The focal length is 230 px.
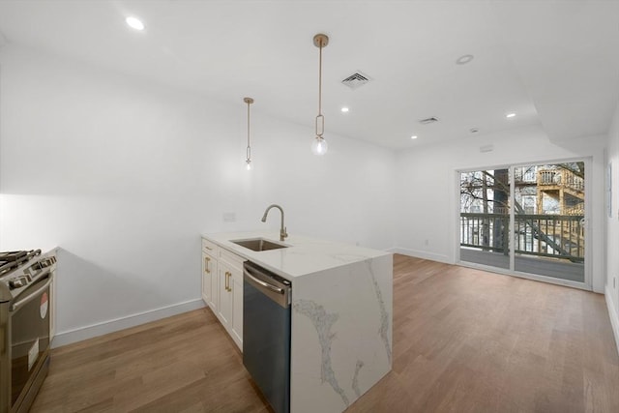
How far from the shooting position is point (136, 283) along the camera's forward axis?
2504 millimetres

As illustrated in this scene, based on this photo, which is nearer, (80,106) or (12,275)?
(12,275)

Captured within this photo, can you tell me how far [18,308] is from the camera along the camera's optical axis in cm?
126

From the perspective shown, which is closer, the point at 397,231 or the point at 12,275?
the point at 12,275

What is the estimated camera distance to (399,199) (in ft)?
19.1

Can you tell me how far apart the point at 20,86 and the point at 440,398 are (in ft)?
13.8

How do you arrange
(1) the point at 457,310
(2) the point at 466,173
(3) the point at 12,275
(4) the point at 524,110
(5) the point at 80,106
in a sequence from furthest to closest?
(2) the point at 466,173 > (4) the point at 524,110 > (1) the point at 457,310 > (5) the point at 80,106 > (3) the point at 12,275

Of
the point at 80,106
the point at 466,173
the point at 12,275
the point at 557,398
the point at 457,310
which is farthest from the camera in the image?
the point at 466,173

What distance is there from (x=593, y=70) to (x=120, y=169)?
4.29m

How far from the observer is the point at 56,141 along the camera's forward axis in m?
2.15

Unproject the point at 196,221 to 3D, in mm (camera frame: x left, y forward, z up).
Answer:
(1419, 2893, -195)

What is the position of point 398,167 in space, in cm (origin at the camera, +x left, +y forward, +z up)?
(-228, 584, 98)

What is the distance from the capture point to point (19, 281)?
130 centimetres

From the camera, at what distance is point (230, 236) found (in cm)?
277

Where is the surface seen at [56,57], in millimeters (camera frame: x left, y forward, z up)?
(2378, 2160, 1401)

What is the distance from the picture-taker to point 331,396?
55.6 inches

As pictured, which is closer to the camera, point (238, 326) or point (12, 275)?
point (12, 275)

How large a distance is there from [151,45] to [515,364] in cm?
413

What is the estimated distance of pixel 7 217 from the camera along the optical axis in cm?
197

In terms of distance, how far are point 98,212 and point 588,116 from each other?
553 centimetres

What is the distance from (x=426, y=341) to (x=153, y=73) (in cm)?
389

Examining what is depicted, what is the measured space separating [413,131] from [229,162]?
3.41 metres

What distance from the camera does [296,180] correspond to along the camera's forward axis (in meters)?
3.91
